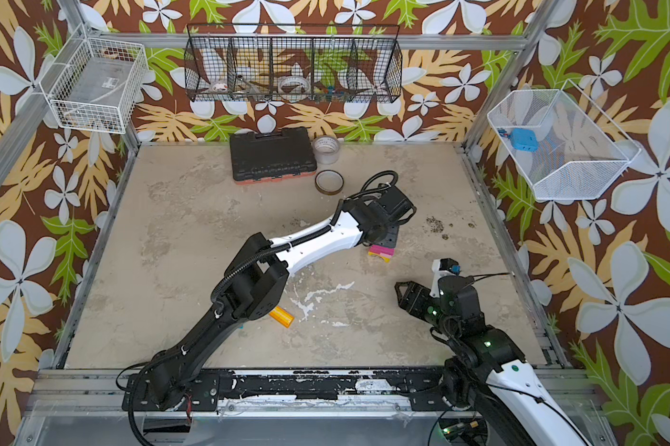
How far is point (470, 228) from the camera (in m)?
1.025
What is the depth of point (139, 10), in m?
0.899
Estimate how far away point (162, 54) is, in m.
0.996
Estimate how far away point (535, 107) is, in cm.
95.2
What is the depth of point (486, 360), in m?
0.573
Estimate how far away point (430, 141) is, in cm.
127.1
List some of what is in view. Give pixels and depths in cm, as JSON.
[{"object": "yellow block", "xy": [385, 259], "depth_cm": 94.1}, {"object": "orange cylinder block", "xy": [284, 318], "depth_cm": 84.6}, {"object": "magenta wood block", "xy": [388, 252], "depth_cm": 91.4}, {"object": "brown tape roll", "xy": [328, 182], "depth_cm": 111.1}, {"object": "black tool case", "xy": [285, 153], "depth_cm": 115.4}, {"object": "blue object in basket", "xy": [524, 138], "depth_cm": 87.3}]
